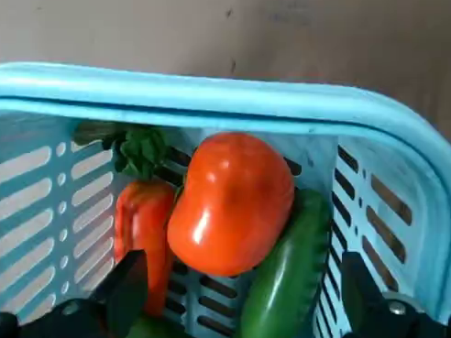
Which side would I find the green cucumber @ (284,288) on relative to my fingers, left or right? right
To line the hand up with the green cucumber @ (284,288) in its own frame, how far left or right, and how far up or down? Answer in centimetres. 2.1 to the right, 6.0 down
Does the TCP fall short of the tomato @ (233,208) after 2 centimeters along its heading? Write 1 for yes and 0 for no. 1
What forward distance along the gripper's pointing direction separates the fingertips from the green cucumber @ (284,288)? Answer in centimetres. 7.6
